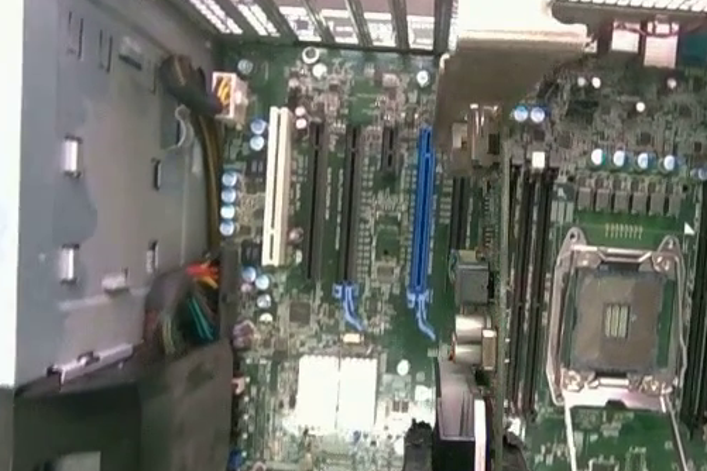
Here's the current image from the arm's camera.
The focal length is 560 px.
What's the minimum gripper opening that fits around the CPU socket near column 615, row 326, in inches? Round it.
3 inches.
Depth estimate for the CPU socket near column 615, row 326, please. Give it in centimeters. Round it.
32 centimeters.
